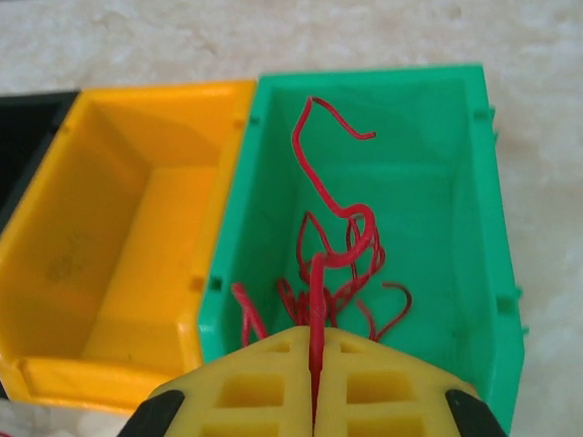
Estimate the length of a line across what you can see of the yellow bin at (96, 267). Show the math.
Real size ≈ 18.5 cm
Edge pixels: (74, 406), (136, 88)
Size in pixels = sqrt((136 - 74)^2 + (406 - 88)^2) = 324 px
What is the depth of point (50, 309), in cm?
22.4
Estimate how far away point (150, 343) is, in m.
0.241
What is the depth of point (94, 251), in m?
0.261
